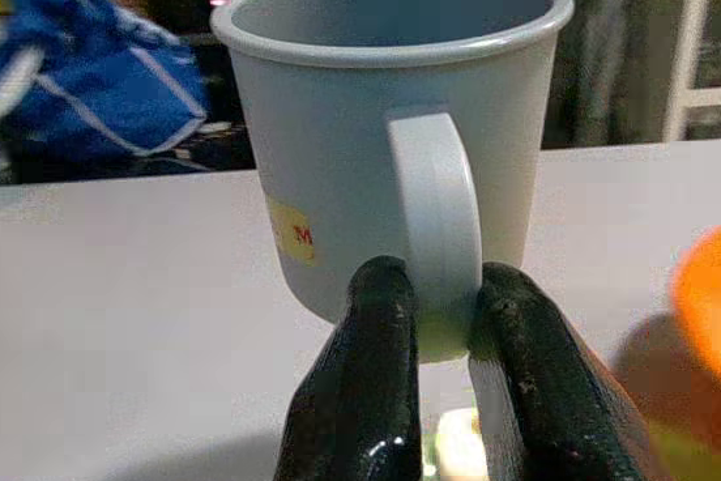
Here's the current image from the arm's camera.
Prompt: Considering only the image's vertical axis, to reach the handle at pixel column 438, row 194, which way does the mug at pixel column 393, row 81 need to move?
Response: down

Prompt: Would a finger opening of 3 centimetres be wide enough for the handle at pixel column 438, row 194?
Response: yes

